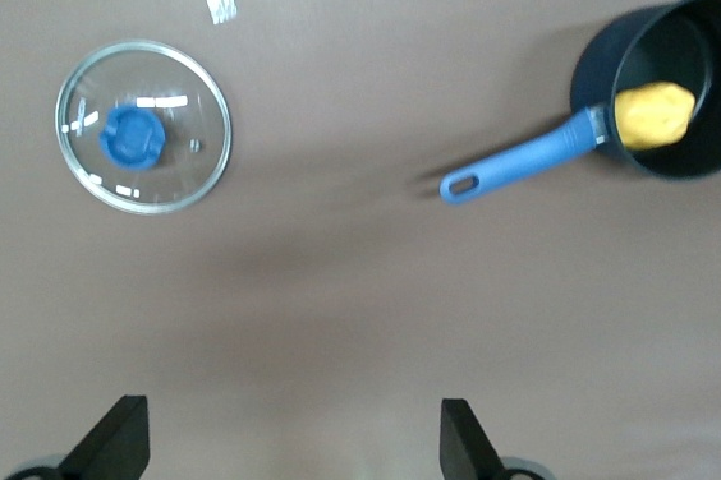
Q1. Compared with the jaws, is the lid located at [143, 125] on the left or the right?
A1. left

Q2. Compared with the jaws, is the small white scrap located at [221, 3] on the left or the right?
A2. left

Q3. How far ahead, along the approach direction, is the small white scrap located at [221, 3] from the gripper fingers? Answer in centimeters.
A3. roughly 33.0 centimeters

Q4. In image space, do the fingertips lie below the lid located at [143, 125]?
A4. yes

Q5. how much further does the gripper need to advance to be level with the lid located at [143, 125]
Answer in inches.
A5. roughly 12.1 inches

